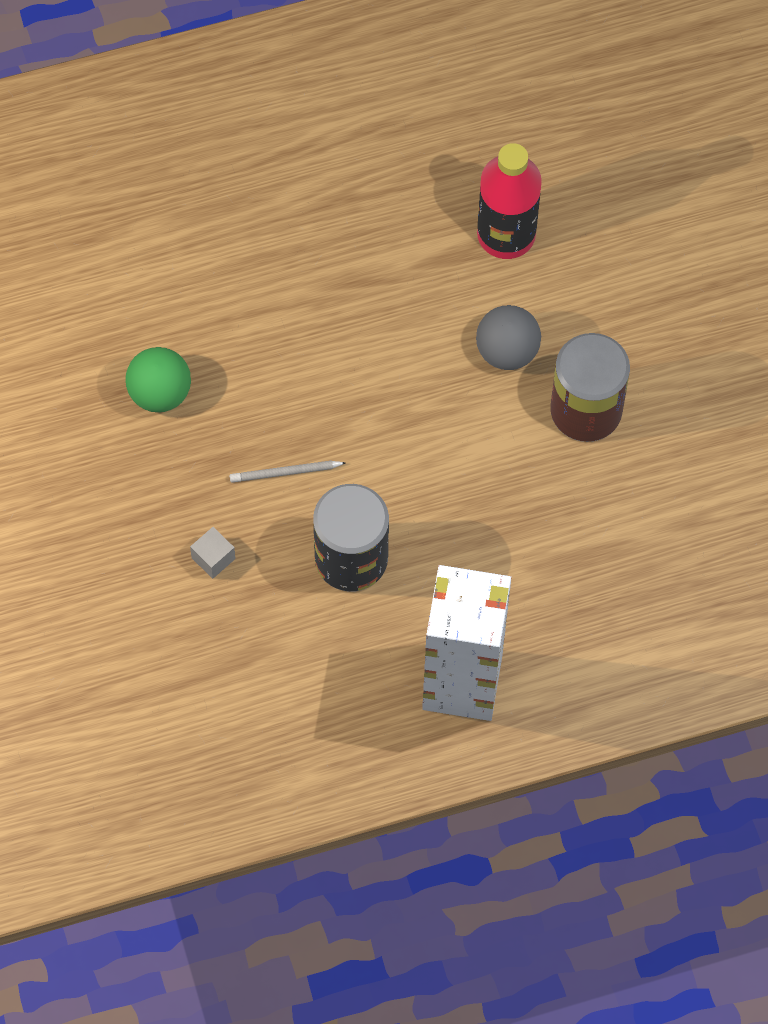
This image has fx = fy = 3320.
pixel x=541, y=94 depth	355 cm
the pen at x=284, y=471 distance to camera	337 cm
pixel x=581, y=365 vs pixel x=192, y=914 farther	Pixel x=192, y=914
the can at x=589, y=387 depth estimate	329 cm
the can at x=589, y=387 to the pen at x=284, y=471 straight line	32 cm
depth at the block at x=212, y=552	331 cm
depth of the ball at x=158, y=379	334 cm
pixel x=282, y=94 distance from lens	354 cm
